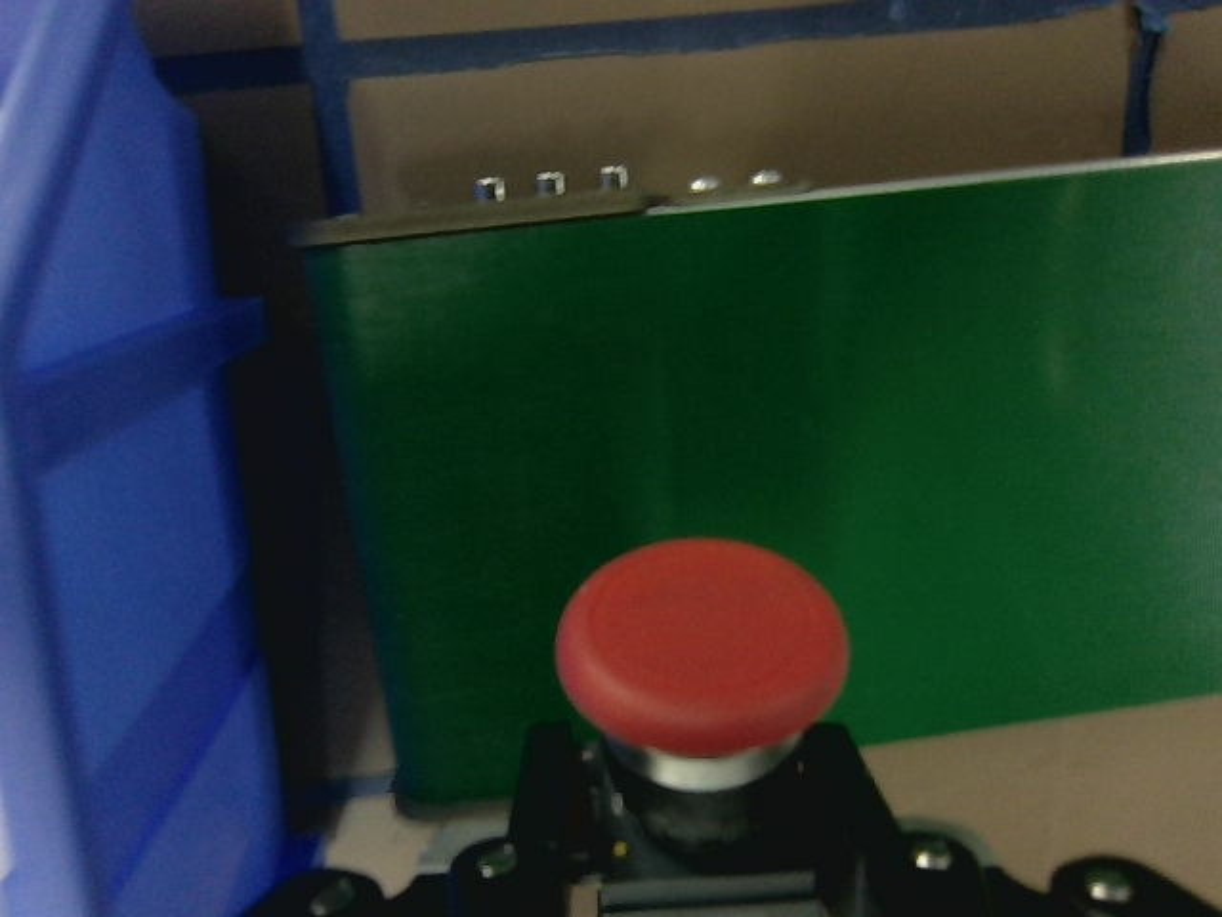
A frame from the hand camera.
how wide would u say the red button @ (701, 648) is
About 4.4 cm, judging by the image.

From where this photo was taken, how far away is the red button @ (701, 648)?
Looks like 13.1 cm.

